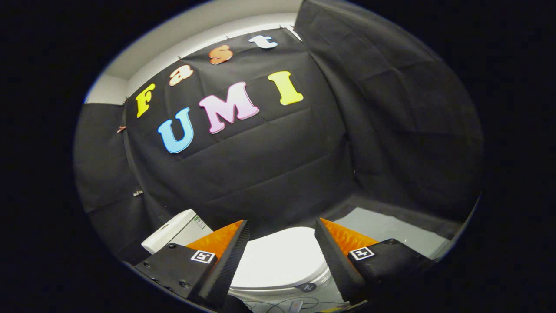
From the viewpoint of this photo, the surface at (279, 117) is 0.87 meters away.
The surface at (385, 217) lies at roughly 0.72 meters from the camera.
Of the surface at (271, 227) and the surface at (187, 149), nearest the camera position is the surface at (187, 149).
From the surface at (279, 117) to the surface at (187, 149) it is 0.69 meters.
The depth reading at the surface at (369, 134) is 0.78 meters.
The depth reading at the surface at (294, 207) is 0.97 meters.
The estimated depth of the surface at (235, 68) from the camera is 0.84 meters.
